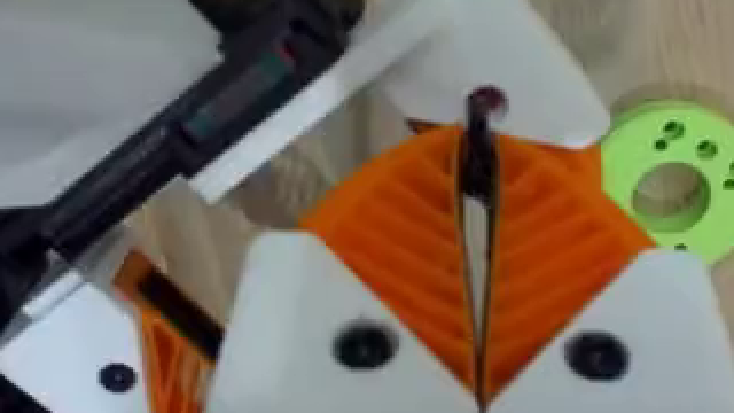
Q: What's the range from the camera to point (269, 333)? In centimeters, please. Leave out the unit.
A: 14.4
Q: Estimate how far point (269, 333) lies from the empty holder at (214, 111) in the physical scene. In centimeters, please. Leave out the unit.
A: 6.4
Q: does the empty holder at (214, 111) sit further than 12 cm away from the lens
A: yes
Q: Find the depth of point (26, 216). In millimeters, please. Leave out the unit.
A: 206
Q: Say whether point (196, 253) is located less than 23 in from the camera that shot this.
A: yes
